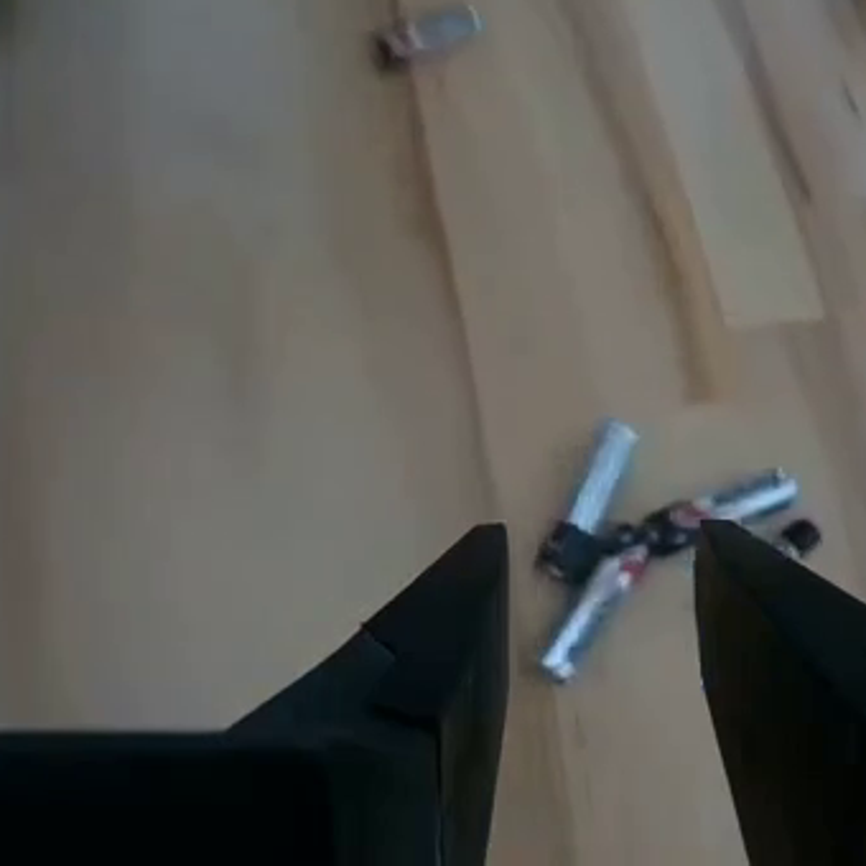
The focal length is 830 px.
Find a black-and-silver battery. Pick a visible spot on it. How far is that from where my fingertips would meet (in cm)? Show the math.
Where the fingertips would meet: pixel (587, 553), depth ≈ 10.9 cm
Black-and-silver battery: pixel (574, 548), depth ≈ 23.8 cm
Forward = object depth - fingertip depth = 23.8 - 10.9 = 12.9 cm
Right of the fingertips ≈ 0.9 cm
Down from the fingertips ≈ 2.1 cm
Total distance = √(forward² + right² + down²) = √(12.9² + 0.9² + 2.1²) = 13.1 cm
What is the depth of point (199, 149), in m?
0.273
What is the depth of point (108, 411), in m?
0.235
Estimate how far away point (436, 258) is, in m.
0.276
